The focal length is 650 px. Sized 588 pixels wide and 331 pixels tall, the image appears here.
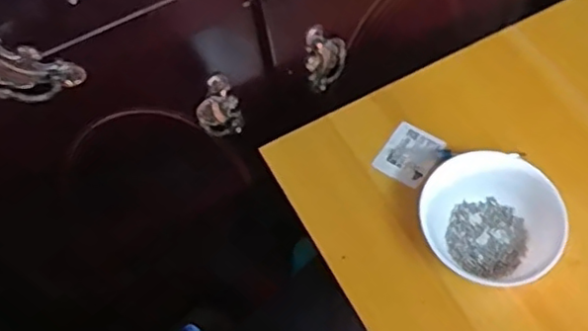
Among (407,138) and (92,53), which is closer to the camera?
(92,53)

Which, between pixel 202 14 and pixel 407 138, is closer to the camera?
pixel 202 14

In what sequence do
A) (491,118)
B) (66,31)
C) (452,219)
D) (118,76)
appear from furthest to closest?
(491,118), (452,219), (118,76), (66,31)

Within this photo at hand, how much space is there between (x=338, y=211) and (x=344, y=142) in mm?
69

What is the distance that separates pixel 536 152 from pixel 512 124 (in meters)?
0.035

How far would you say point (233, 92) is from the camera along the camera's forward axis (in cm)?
59.0

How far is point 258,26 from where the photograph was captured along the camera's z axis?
1.807ft

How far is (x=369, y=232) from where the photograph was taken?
1.835ft

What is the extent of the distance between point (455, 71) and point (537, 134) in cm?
10.0

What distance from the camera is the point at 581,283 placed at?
0.514m

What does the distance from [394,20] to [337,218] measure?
8.18 inches

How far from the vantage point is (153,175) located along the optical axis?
0.593m

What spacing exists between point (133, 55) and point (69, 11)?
2.60 inches

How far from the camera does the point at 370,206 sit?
573 mm

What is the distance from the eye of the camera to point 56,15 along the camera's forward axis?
0.423 metres

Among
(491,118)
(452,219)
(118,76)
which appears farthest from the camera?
(491,118)

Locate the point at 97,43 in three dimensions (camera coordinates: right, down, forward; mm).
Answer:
(-133, -83, 456)

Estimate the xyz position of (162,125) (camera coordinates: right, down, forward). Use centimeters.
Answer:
(-11.0, -3.3, 56.1)

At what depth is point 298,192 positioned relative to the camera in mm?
577

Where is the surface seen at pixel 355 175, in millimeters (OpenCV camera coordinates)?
(55, 9, 586)

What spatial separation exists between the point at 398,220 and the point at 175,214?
0.225m

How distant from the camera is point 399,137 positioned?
598 mm

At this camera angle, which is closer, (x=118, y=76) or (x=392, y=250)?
(x=118, y=76)
